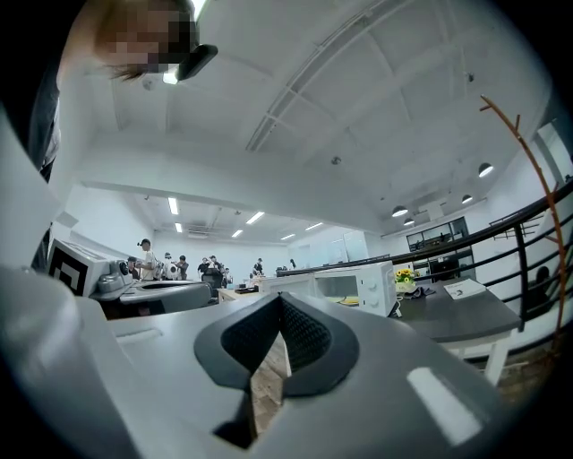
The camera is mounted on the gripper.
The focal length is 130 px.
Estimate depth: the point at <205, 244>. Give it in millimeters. 5608mm.
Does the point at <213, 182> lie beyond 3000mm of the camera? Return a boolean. False
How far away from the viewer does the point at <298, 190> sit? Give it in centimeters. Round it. 304cm.
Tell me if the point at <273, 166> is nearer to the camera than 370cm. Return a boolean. True
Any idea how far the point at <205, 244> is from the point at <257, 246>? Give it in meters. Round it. 2.40m.
